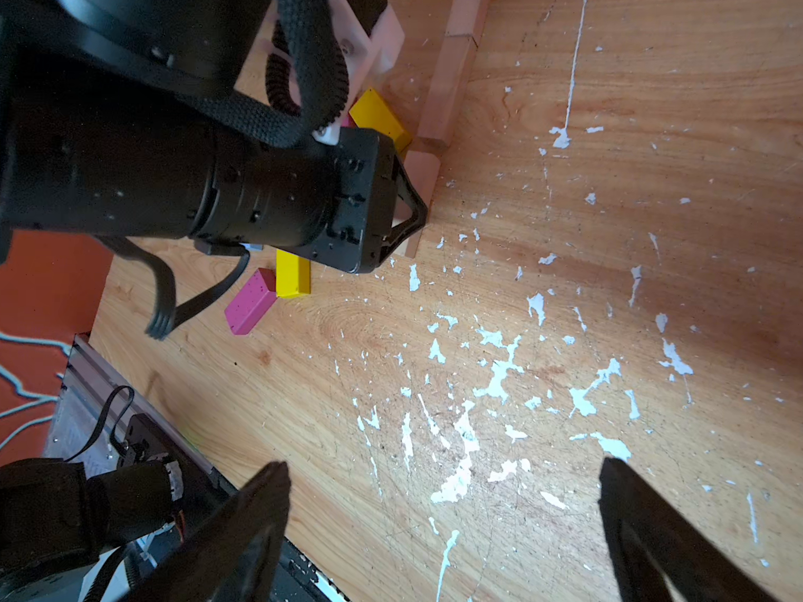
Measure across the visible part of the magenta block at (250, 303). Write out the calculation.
True size ≈ 6.8 cm
Opposite edges: (230, 329), (275, 273)
Size in pixels = √((275 - 230)² + (329 - 273)²) = 72 px
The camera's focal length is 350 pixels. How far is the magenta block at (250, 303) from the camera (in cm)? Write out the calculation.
Distance from the camera = focal length · true size / size in pixels = 350 · 6.8 / 72 = 33.1 cm
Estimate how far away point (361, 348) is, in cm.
29.1
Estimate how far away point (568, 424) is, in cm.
21.7
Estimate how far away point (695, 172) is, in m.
0.205
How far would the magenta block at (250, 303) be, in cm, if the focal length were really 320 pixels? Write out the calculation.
Distance from the camera = focal length · true size / size in pixels = 320 · 6.8 / 72 = 30.2 cm
